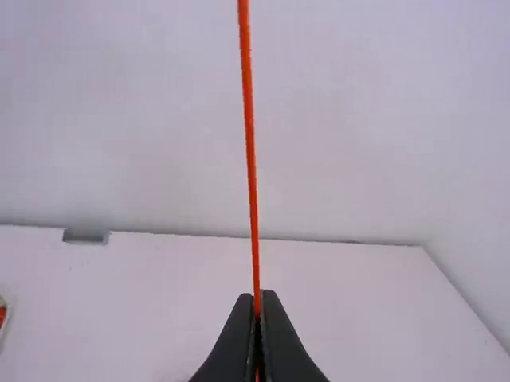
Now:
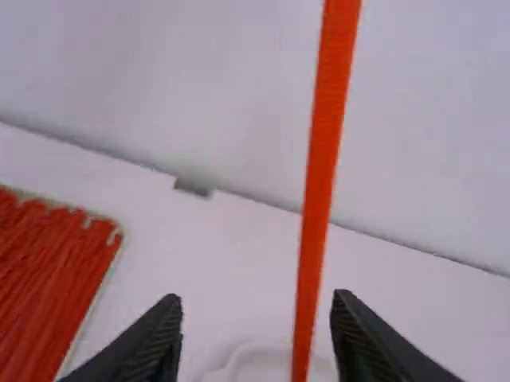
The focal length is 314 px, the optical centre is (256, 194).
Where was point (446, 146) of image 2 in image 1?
[315, 147]
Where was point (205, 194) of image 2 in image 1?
[101, 239]
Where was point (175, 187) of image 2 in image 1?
[63, 240]
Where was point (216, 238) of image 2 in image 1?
[120, 282]
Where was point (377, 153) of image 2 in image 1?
[260, 164]
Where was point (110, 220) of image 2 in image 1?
out of view
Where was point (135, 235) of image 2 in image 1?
[22, 304]
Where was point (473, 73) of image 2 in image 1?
[318, 85]
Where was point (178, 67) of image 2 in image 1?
[38, 114]
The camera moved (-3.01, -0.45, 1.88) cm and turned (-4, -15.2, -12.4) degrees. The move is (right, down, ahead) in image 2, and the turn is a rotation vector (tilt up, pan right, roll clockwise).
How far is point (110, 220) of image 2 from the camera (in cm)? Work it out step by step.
In image 1: out of view, so can't triangulate
Depth by eye ≈ 43.5 cm
